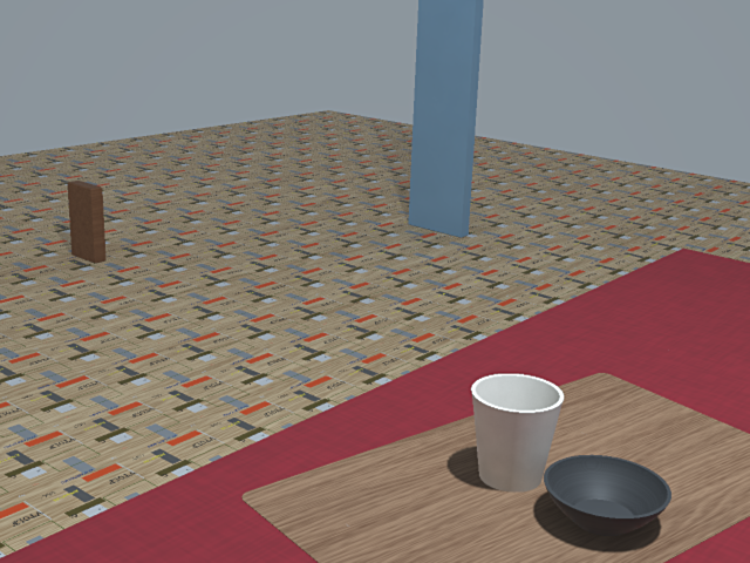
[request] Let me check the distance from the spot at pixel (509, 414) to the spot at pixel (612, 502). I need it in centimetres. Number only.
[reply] 11.6
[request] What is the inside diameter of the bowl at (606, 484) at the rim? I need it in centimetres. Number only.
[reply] 9.5
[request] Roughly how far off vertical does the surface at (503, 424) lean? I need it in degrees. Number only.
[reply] 8
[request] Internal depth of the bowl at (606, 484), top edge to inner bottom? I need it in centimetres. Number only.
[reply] 2.8
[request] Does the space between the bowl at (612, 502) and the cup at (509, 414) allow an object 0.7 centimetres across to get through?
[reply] Yes.
